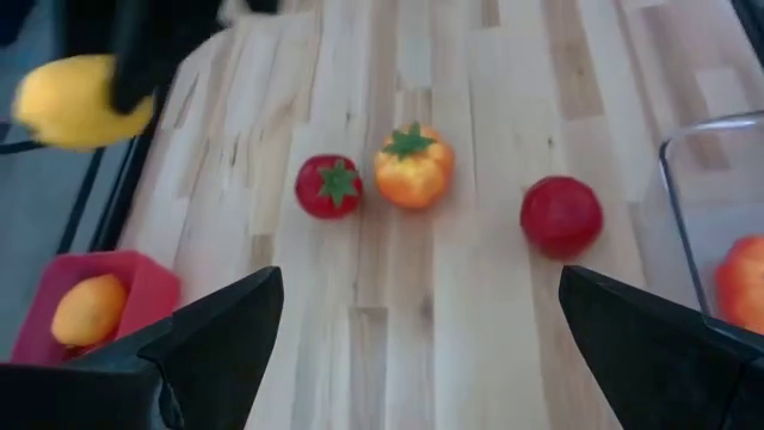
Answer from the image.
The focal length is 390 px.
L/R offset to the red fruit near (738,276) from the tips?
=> 22.8 cm right to line up with the red fruit near (738,276).
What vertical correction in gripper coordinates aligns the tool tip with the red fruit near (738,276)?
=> For the arm to point straight at the red fruit near (738,276), its up/down shift in the gripper's own frame is 7.0 cm down.
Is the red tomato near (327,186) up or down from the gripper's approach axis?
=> To aim directly at the red tomato near (327,186), the end effector must shift, in its own frame, down.
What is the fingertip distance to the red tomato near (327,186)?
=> It measures 26.8 cm.
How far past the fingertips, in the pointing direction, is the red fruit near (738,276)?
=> Approximately 13.5 cm.
